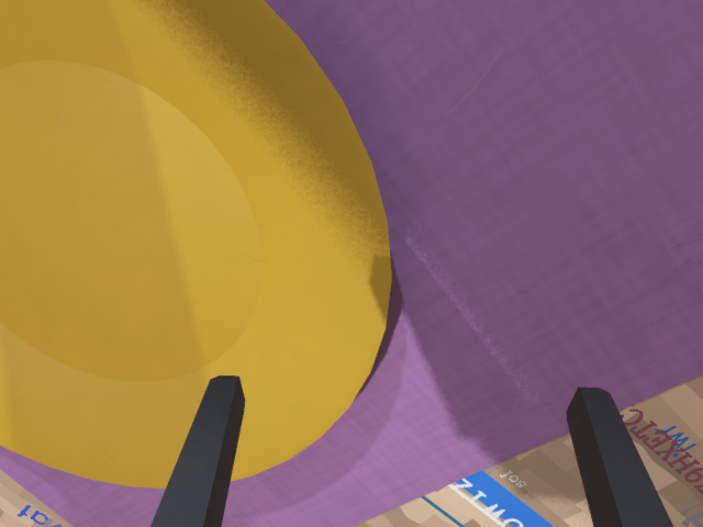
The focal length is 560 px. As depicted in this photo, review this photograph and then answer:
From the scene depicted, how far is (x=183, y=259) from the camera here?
0.735ft

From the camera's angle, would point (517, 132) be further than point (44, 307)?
No

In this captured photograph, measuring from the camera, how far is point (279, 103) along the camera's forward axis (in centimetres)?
18.0

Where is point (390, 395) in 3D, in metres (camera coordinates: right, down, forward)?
(0.017, 0.058, 0.245)

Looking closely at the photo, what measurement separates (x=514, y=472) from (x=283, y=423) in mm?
108

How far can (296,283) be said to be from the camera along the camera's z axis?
216mm

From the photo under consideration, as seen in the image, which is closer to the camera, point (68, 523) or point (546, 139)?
point (546, 139)

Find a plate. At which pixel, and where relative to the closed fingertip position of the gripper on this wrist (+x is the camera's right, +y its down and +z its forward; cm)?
[177,235], offset (-7.9, -3.8, 10.5)

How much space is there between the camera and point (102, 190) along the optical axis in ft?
0.71

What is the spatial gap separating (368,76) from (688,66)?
9.8cm

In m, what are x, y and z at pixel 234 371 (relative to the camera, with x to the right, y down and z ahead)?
(-0.051, 0.047, 0.243)

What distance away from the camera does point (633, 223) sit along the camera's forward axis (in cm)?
19.5

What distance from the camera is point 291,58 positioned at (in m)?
0.17

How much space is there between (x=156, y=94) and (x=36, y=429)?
0.575ft

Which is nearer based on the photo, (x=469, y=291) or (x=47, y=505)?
(x=469, y=291)

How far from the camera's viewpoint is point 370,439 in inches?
10.17

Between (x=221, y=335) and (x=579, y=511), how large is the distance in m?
0.18

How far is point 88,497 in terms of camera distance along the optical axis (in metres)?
0.31
